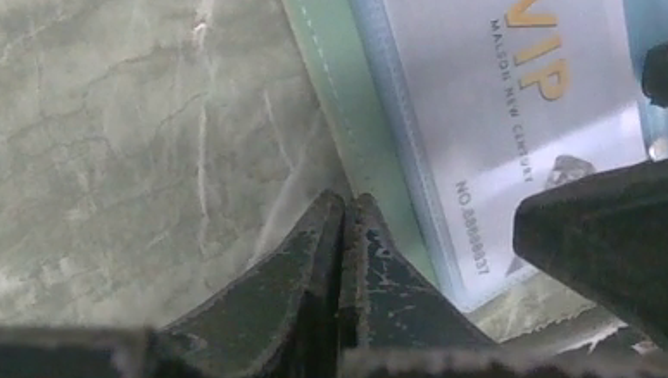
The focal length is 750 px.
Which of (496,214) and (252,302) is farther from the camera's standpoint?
(496,214)

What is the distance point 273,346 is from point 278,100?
0.08 meters

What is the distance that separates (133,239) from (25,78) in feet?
0.12

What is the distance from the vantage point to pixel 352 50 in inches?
5.90

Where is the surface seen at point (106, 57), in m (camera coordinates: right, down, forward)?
(-0.042, -0.025, 0.139)

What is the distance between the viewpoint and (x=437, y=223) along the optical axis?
0.531ft

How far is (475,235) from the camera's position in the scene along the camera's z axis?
0.17 metres

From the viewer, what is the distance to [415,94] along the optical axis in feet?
0.49

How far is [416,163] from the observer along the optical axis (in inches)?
6.12

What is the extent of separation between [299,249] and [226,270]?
0.06 meters

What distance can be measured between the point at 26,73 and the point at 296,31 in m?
0.05

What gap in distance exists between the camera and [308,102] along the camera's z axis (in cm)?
15.5

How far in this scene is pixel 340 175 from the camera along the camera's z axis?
0.16 m

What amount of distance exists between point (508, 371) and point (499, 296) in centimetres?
16.1

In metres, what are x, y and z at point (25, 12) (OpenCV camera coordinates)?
(-0.054, -0.031, 0.132)

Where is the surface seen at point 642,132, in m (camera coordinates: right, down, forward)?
(0.075, -0.014, 0.175)

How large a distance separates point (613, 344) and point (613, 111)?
0.243 feet

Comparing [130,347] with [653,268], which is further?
[653,268]

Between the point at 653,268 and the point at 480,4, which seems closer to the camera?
the point at 653,268

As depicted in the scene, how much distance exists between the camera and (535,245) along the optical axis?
5.11 inches

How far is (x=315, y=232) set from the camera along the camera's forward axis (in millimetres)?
118

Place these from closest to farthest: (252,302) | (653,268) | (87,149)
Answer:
1. (252,302)
2. (653,268)
3. (87,149)

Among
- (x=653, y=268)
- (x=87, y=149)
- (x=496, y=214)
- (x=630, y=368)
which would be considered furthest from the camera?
(x=496, y=214)
